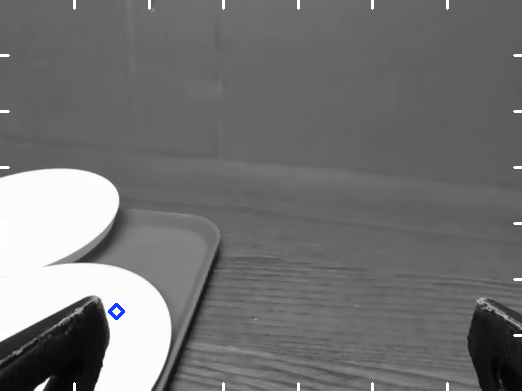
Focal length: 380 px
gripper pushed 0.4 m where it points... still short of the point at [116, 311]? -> Nope.
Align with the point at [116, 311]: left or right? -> Left.
